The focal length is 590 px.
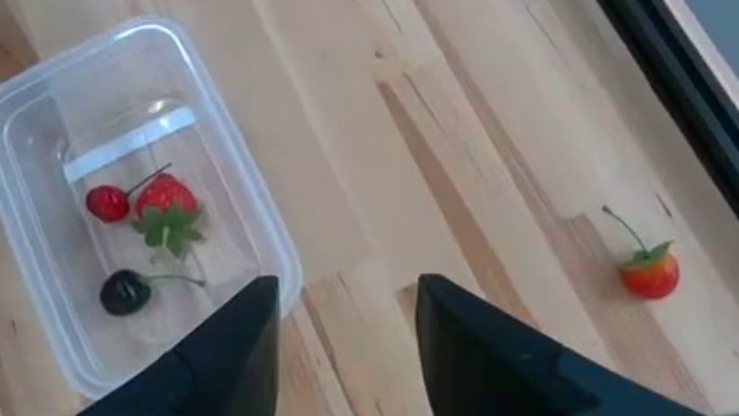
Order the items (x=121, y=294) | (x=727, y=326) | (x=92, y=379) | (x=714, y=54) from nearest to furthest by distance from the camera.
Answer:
(x=92, y=379)
(x=121, y=294)
(x=727, y=326)
(x=714, y=54)

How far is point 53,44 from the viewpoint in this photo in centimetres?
34.4

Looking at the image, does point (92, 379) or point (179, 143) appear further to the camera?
point (179, 143)

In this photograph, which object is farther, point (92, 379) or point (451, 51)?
point (451, 51)

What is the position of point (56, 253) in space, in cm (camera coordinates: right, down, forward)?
(-17.9, 2.6, 31.4)

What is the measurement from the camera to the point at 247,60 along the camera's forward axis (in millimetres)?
349

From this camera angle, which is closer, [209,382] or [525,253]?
[209,382]

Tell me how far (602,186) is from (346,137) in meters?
0.146

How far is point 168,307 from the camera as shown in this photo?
31.4cm

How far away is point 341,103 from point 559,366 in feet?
0.946

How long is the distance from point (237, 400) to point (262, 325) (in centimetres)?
1.8

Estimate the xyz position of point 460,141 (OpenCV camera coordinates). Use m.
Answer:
(0.051, -0.039, 0.345)

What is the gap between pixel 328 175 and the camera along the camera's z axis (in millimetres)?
337

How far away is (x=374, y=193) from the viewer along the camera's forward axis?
0.336m

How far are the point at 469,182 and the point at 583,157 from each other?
0.216ft

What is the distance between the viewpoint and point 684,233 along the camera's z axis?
339 millimetres

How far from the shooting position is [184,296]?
1.038 ft

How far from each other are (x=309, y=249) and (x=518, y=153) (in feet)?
0.431

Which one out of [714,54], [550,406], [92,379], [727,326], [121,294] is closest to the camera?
[550,406]

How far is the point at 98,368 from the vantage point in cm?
26.9

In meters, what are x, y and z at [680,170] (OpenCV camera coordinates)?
(0.172, -0.021, 0.347)

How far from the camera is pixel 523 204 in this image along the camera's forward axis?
0.339m

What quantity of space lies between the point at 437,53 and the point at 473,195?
0.293ft
